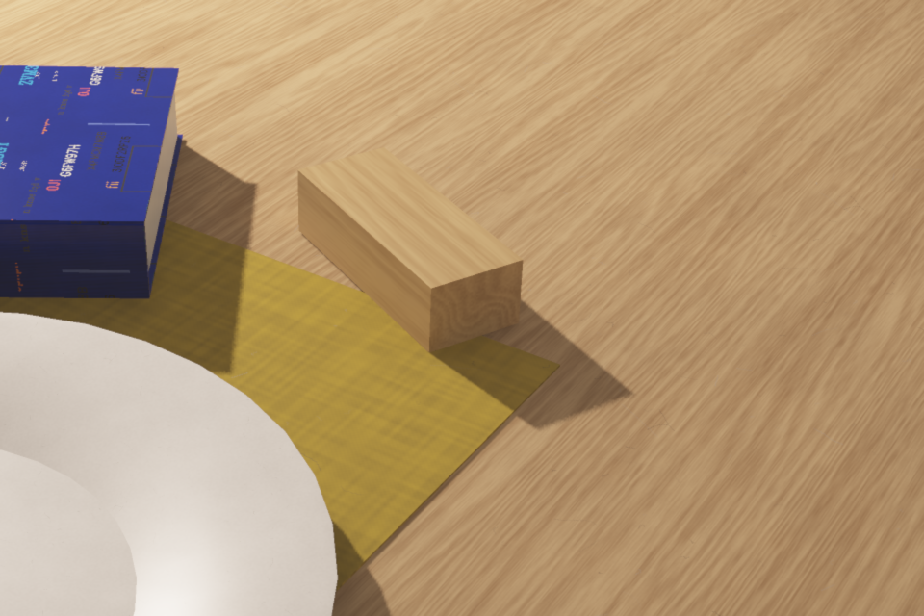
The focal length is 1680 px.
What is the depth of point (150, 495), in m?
0.465
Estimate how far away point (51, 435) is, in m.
0.487
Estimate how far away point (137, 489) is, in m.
0.468
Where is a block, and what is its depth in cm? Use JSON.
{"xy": [410, 248], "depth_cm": 54.8}
